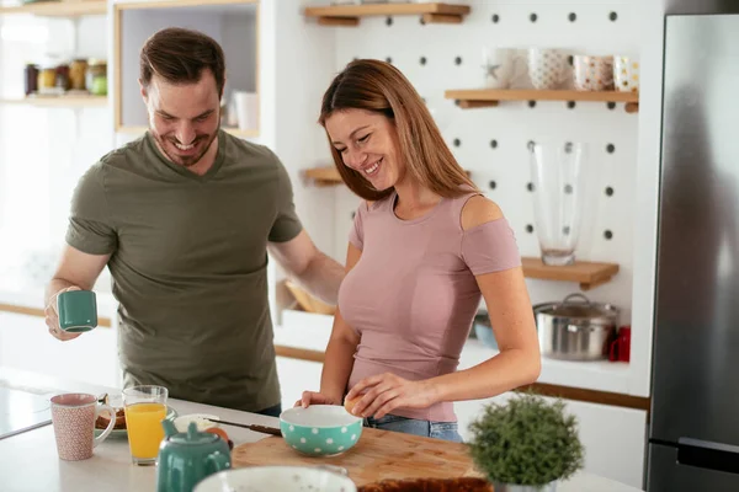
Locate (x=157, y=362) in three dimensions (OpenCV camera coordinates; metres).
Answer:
(-0.50, 0.27, 2.44)

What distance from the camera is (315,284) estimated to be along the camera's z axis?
2.70 metres

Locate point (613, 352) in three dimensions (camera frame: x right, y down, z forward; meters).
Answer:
(0.74, 0.32, 3.13)

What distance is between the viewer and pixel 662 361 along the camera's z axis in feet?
9.43

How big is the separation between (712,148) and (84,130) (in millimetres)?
2824

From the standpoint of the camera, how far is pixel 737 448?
2.78 metres

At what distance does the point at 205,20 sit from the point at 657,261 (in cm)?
187

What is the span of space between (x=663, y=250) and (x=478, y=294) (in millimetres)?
1028

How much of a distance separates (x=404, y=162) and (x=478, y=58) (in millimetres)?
1659

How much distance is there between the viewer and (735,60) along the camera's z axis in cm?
270

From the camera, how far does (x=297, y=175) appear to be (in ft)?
12.1

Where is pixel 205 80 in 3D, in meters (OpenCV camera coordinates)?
(-0.38, -0.38, 2.38)

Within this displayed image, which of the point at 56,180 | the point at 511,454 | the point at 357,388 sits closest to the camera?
the point at 511,454

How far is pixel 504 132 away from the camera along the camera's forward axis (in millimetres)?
3535

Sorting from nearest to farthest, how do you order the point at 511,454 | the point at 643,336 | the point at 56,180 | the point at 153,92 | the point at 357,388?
1. the point at 511,454
2. the point at 357,388
3. the point at 153,92
4. the point at 643,336
5. the point at 56,180

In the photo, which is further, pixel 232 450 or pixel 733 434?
pixel 733 434

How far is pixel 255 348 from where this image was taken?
254 cm

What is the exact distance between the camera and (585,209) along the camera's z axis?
3402mm

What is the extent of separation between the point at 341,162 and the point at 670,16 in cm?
117

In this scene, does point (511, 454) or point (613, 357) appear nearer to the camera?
point (511, 454)

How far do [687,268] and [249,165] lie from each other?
1214 millimetres

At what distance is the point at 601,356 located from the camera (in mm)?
3154

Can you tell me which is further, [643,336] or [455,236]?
[643,336]
